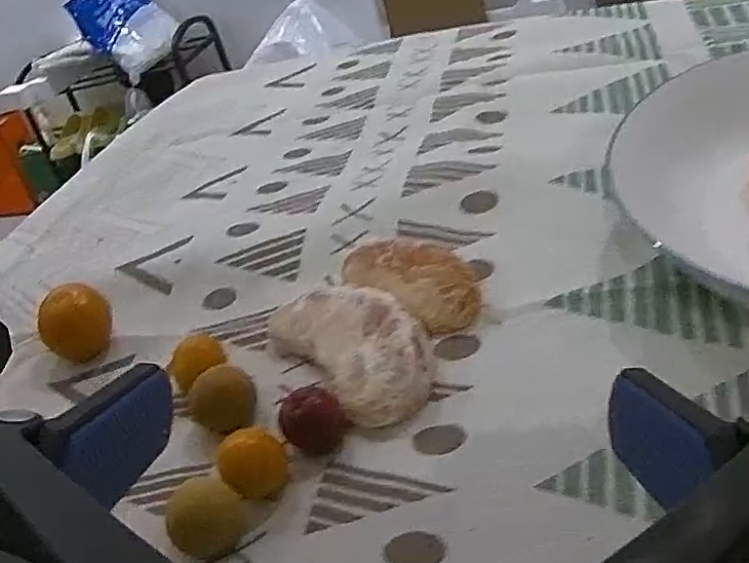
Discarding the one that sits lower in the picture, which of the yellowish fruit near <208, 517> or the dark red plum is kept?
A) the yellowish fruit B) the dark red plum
B
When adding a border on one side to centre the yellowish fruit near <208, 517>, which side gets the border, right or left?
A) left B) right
A
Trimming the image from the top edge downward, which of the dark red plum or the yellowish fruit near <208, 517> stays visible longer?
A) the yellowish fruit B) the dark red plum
A
